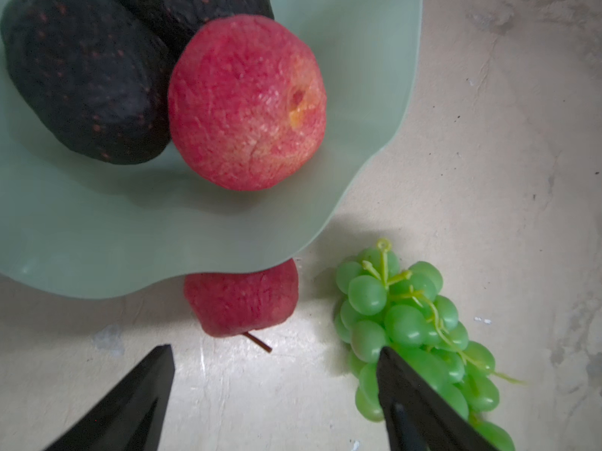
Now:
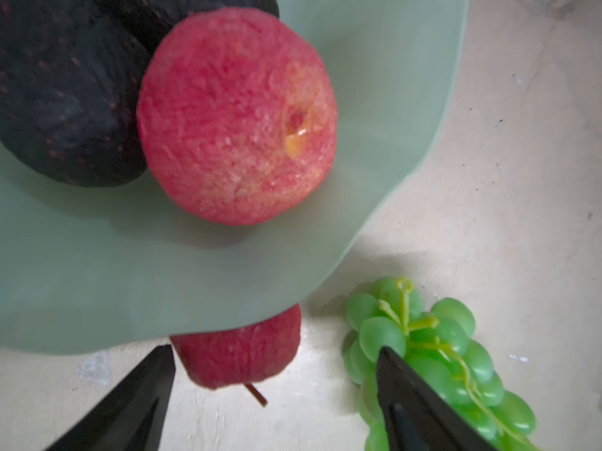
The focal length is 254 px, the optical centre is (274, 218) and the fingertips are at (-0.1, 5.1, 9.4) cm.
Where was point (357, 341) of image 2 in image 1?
[346, 301]
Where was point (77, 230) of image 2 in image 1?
[105, 202]
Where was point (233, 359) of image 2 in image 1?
[245, 302]
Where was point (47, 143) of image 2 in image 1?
[93, 118]
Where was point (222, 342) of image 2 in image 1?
[236, 288]
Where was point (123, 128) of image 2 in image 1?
[154, 109]
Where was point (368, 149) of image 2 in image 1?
[349, 129]
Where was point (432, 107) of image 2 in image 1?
[399, 97]
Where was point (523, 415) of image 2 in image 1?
[485, 358]
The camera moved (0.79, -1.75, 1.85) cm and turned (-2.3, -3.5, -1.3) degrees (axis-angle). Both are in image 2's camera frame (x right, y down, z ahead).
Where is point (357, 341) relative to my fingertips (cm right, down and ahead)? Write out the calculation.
In image 1: (346, 301)
Lens distortion: small
Without the rotation = (346, 301) rotated by (2.3, 3.5, 1.3) degrees = (360, 293)
Disparity in y = 293 - 341 = -48 px
Pixels from centre = 293 - 218 = 75 px
Depth = (focal length * move down - pixels from centre * move ahead) / disparity = (254 * (-1.75) - 75 * 1.85) / (-48) = (-444.5 - 138.75) / (-48) = -583.25 / (-48) = 12.2 cm
Right of the camera: about 4.0 cm
Down from the camera: about 5.5 cm
Offset = (right, down, depth) - fingertips = (4.0, 5.5, 12.2) - (-0.1, 5.1, 9.4) = (4.1, 0.4, 2.8) cm
Between the fingers? no
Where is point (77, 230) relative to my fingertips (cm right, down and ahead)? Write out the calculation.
In image 1: (105, 202)
Lens distortion: small
Without the rotation = (105, 202) rotated by (2.3, 3.5, 1.3) degrees = (126, 189)
Disparity in x = 126 - 77 = 49 px
Pixels from centre = 126 - 274 = -148 px
Depth = (focal length * move right - pixels from centre * move ahead) / disparity = (254 * 0.79 - (-148) * 1.85) / 49 = (200.66 - (-273.8)) / 49 = 474.46 / 49 = 9.7 cm
Right of the camera = (x - centre x) * depth / focal length = (77 - 274) * 9.7 / 254 = -7.5 cm
Down from the camera = (y - centre y) * depth / focal length = (230 - 218) * 9.7 / 254 = 0.5 cm
Offset = (right, down, depth) - fingertips = (-7.5, 0.5, 9.7) - (-0.1, 5.1, 9.4) = (-7.4, -4.6, 0.3) cm
Between the fingers? no
